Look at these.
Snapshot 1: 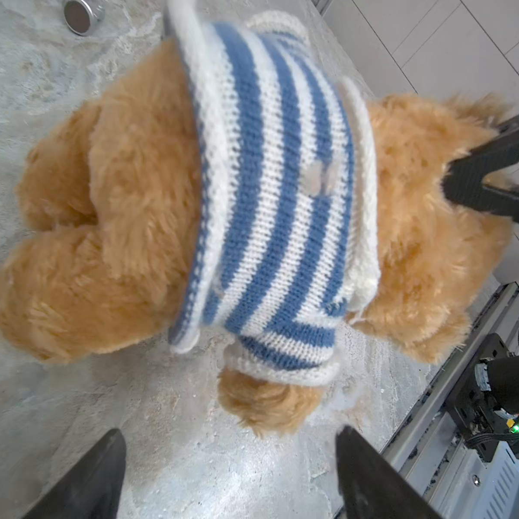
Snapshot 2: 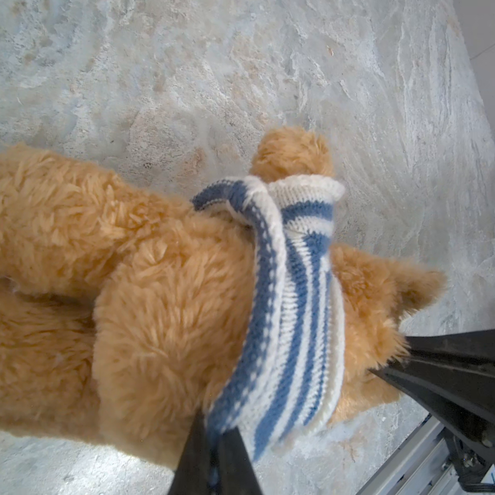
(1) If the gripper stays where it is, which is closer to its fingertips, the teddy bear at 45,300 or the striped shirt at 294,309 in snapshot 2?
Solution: The striped shirt
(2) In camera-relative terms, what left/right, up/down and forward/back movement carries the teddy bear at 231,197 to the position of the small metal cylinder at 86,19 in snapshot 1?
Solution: 142 mm to the left; 218 mm up; 208 mm forward
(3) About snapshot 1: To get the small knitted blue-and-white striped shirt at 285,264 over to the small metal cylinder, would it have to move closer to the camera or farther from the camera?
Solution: Farther
